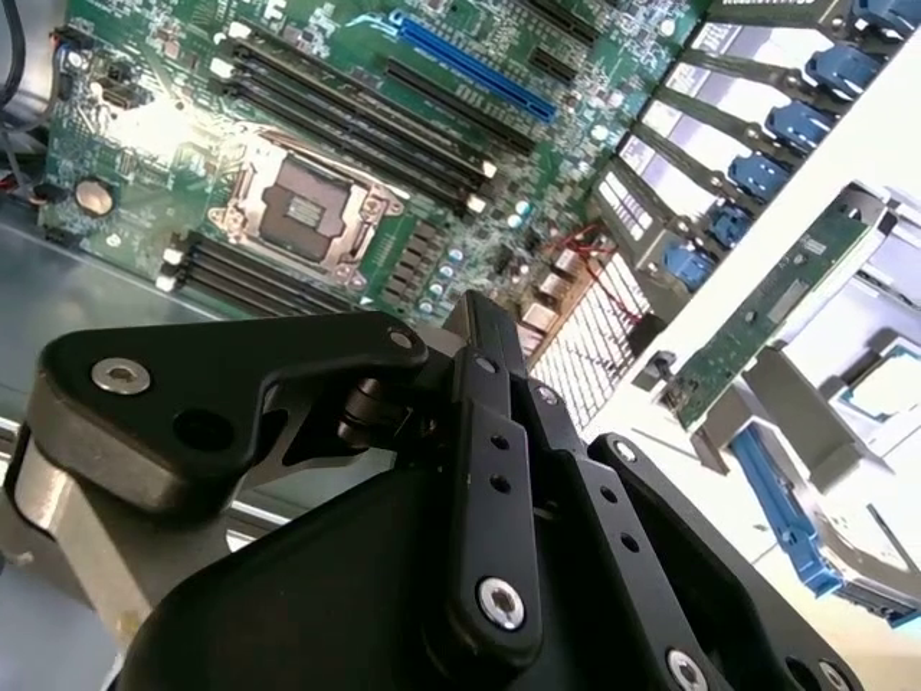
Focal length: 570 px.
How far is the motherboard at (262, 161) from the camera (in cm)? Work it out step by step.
True size ≈ 32.1 cm
Edges: (48, 161), (603, 161)
Size in pixels = 603 - 48 = 555 px
Distance from the camera = focal length · true size / size in pixels = 570 · 32.1 / 555 = 33.0 cm
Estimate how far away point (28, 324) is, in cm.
29.1
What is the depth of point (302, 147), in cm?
31.8
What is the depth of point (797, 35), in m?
0.21
